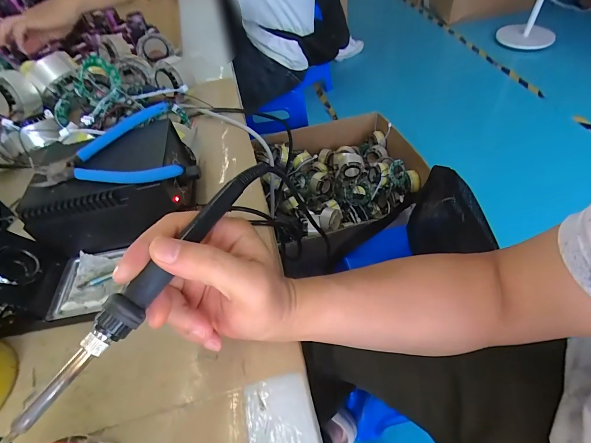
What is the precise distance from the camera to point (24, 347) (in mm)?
292

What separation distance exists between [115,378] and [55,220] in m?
0.15

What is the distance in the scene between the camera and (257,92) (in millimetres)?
1078

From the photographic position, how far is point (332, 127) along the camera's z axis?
1097 millimetres

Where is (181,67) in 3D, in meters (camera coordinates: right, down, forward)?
(-0.178, -0.240, 0.502)

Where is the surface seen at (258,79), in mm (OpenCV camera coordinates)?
(-116, -452, 1023)

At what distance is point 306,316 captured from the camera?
250mm

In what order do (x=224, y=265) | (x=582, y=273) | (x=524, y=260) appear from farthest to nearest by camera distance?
1. (x=524, y=260)
2. (x=582, y=273)
3. (x=224, y=265)

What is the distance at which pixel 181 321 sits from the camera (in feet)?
0.69

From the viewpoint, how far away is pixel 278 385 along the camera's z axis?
0.26 m

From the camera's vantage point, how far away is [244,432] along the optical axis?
0.780ft

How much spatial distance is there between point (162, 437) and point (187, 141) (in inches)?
12.03

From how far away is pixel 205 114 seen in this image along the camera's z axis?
0.50 metres

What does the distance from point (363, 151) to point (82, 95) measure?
2.657ft

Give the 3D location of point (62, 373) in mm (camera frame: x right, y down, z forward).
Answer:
(-119, 78, 165)

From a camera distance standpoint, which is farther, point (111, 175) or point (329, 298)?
point (111, 175)

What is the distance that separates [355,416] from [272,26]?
43.25 inches

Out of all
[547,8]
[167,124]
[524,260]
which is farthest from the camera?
[547,8]

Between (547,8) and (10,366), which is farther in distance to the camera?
(547,8)

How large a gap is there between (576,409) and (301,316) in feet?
1.01

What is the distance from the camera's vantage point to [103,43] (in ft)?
1.96

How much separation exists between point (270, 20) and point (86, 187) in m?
0.82

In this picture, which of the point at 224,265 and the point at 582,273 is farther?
the point at 582,273
